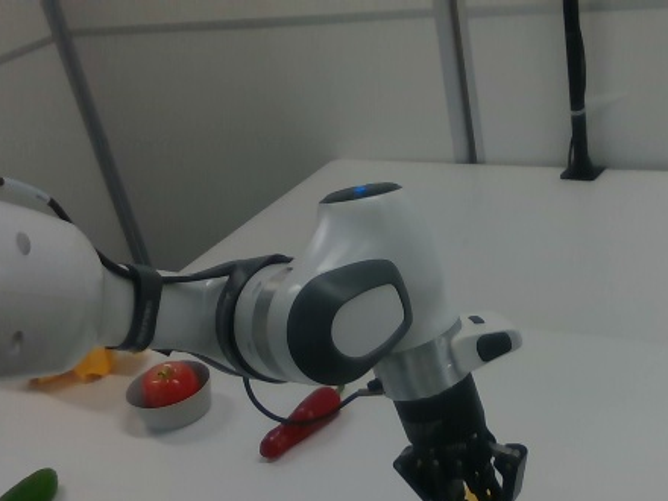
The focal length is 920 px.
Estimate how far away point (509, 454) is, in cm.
82.0
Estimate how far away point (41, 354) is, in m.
0.536
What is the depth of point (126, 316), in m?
0.683
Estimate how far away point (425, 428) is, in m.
0.801
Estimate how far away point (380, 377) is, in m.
0.787
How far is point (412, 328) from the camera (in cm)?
75.3
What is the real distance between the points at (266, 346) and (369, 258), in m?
0.104
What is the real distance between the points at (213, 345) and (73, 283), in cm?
21.1
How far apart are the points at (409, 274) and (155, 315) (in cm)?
19.8
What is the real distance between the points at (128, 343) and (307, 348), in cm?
13.9
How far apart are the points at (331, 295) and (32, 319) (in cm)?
21.7
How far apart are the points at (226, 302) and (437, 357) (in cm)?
17.6
